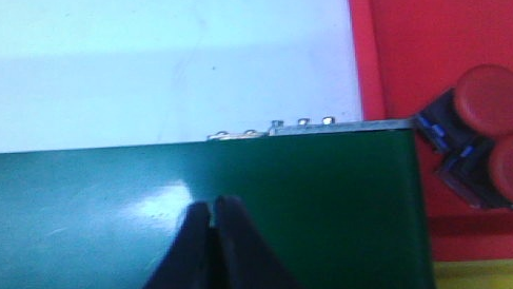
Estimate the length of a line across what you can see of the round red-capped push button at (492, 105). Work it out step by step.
Real size ≈ 3.7 cm
Opposite edges: (492, 64), (492, 136)
Size in the image = 136 - 64 = 72 px
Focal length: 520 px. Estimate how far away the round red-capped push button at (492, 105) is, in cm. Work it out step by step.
Distance from the camera = focal length × real size / size in the image = 520 × 3.7 / 72 = 26.7 cm
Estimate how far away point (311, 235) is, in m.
0.264
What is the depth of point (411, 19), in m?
0.353
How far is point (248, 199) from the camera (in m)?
0.269
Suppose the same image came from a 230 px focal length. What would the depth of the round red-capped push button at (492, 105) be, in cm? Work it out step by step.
Distance from the camera = focal length × real size / size in the image = 230 × 3.7 / 72 = 11.8 cm
